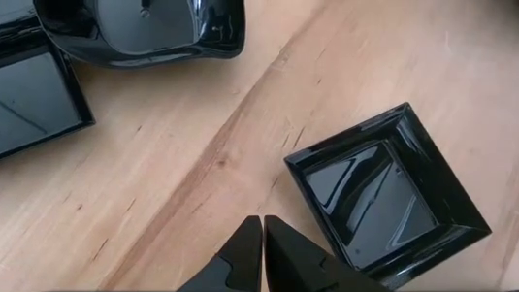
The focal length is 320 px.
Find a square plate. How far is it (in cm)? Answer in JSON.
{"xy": [400, 218], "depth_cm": 13.5}
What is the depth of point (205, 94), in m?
0.147
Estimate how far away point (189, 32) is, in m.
0.151
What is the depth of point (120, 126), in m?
0.140
